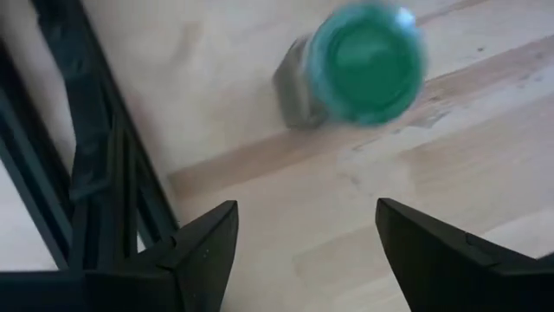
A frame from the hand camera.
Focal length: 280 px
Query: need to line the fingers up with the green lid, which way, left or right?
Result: right
